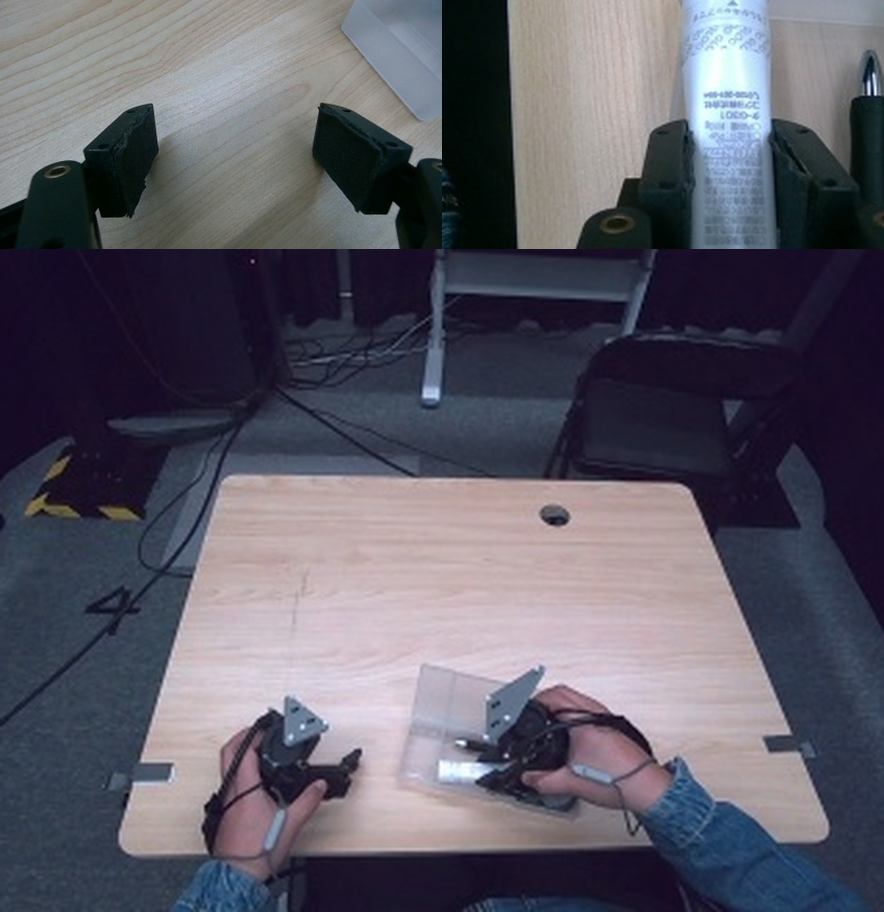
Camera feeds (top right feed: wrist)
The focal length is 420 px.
### the depth at the white printed tube at <725, 39> (cm)? Roughly is fine. Write numbers in words.
eight centimetres

### I need the depth offset of the spot at <577, 183> relative to the spot at <737, 63>, please. (in cm) Roughly is fine. Write numbers in words.
six centimetres

### Which has the larger depth value, the spot at <762, 45> or the spot at <635, 83>?
the spot at <635, 83>

